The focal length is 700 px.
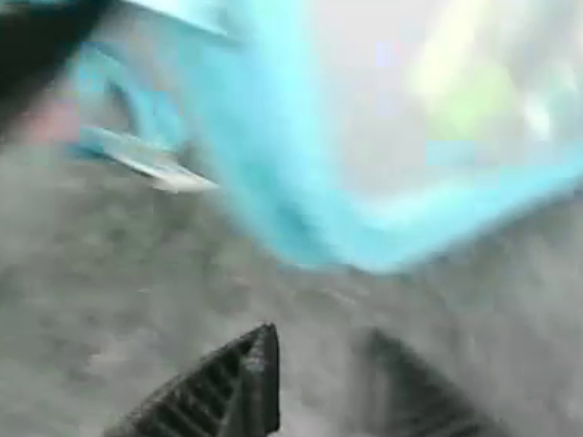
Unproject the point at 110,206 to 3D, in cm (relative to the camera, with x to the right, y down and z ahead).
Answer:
(-5.8, -0.4, 23.1)

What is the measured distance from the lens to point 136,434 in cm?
10.1

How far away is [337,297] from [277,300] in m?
0.021

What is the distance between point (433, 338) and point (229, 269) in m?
0.075

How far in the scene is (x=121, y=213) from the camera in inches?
9.11

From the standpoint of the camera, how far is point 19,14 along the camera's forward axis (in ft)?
0.430

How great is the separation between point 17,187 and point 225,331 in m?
0.079

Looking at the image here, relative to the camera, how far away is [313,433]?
0.745ft

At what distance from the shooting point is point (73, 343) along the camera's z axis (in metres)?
0.222

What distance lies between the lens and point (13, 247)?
0.225m

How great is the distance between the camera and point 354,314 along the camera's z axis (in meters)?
0.237

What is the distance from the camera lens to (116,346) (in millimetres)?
223

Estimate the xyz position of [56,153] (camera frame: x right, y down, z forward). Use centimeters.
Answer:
(-7.5, -2.1, 23.1)

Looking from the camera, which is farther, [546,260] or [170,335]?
[546,260]

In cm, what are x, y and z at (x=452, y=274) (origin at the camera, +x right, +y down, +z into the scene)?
(5.7, 2.0, 24.5)

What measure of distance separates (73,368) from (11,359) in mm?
18

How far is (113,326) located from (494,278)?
5.19 inches

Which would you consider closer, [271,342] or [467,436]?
[467,436]

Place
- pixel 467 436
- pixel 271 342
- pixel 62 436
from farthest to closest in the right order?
pixel 62 436
pixel 271 342
pixel 467 436

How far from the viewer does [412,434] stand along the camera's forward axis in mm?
101

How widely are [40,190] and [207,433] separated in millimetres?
145

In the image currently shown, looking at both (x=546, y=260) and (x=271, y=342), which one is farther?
(x=546, y=260)

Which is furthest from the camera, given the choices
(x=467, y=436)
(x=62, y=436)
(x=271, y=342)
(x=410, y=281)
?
(x=410, y=281)
